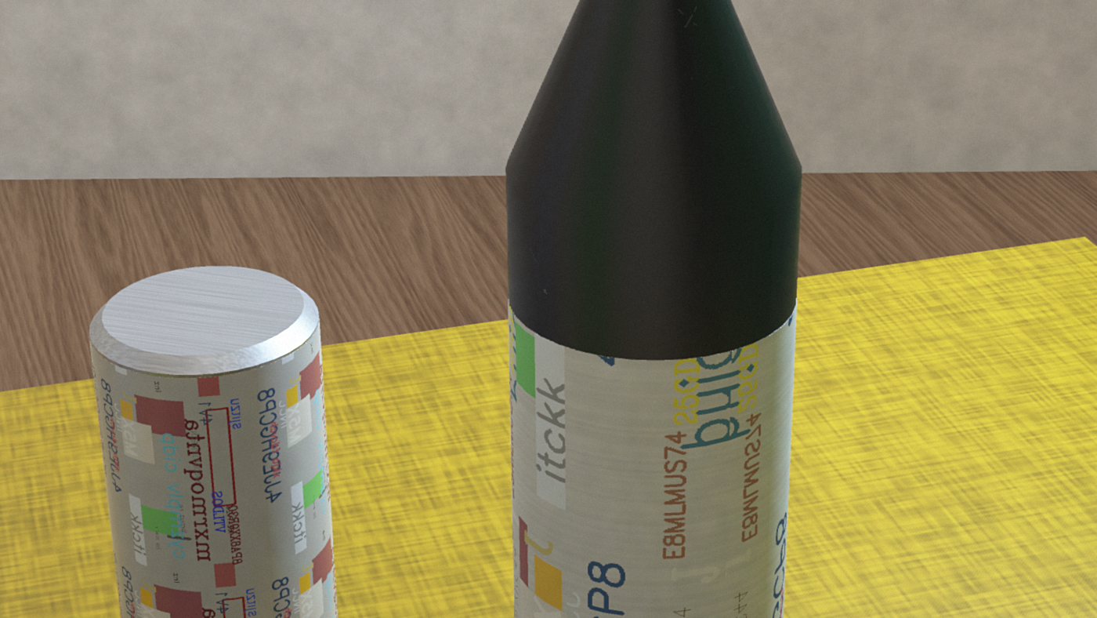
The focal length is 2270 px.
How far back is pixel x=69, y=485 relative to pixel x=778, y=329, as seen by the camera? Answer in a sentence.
Relative to the camera, pixel x=69, y=485 is deeper than pixel x=778, y=329 by 22.6 cm.
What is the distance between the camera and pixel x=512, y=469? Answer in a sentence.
From where the picture was taken, pixel x=512, y=469 is about 61.6 cm away.
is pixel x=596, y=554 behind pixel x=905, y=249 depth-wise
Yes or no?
No.
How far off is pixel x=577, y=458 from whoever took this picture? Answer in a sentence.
From where the picture was taken, pixel x=577, y=458 is about 58.4 cm away.
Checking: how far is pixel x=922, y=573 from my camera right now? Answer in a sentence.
From where the picture was taken, pixel x=922, y=573 is about 75.0 cm away.
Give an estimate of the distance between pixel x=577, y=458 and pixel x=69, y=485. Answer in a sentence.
The 3D distance between pixel x=577, y=458 and pixel x=69, y=485 comes to 28.5 cm.
